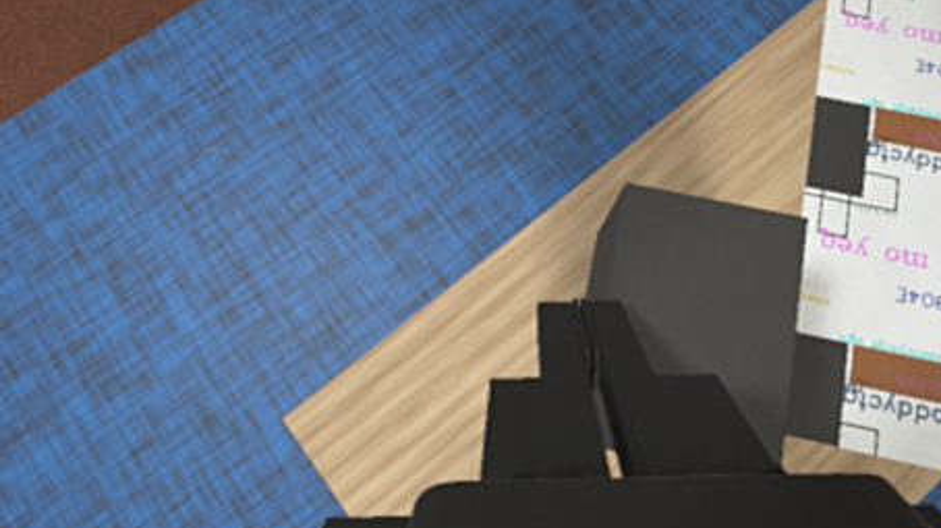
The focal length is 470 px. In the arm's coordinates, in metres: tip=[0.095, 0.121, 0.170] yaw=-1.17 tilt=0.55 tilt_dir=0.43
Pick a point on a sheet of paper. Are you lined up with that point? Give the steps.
Sheet of paper: at (935, 193)
Spot straight below the gripper: (562, 325)
Gap right in the picture ≈ 0.183 m
Gap up in the picture ≈ 0.062 m
Picture right, in the arm's axes = (cos(yaw), sin(yaw)) = (cos(-1.17), sin(-1.17)) = (0.390, -0.921)
Picture up, in the arm's axes = (-sin(yaw), cos(yaw)) = (0.921, 0.390)
Move = gap right × picture right + gap up × picture up = 0.183 × (0.390, -0.921) + 0.062 × (0.921, 0.390) = (0.128, -0.144) m
New position = tip + move = (0.095, 0.121) + (0.128, -0.144) = (0.223, -0.023) m
Length of the move = √(0.128² + (-0.144)²) = 0.193 m
Lined up (within 0.02 m)? 0.193 ≥ 0.02, so no
